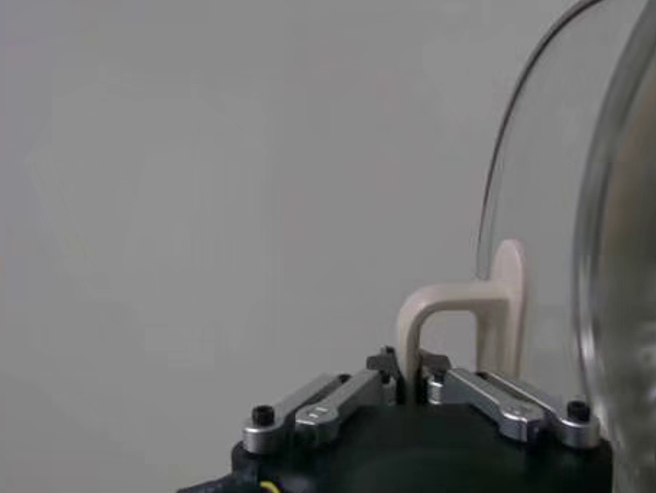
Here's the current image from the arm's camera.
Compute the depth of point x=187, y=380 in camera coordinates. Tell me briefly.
The camera sees point x=187, y=380 at a depth of 0.541 metres.
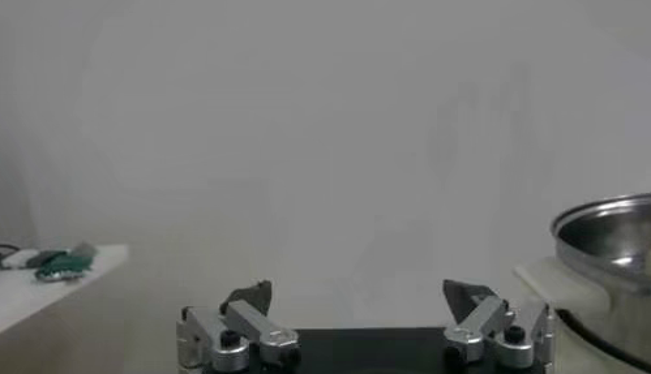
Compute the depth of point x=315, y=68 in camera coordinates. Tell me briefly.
The camera sees point x=315, y=68 at a depth of 0.646 metres.
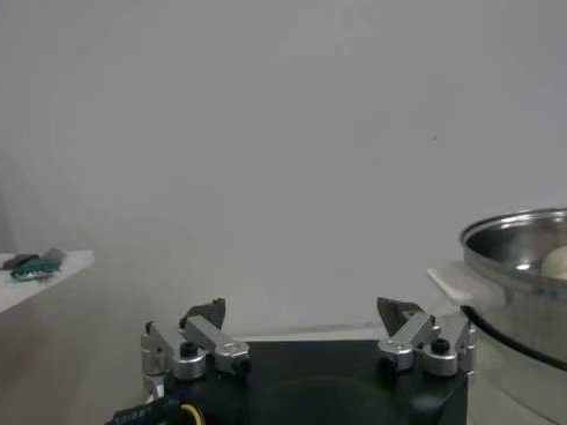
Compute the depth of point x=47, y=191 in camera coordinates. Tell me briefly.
The camera sees point x=47, y=191 at a depth of 0.721 metres.
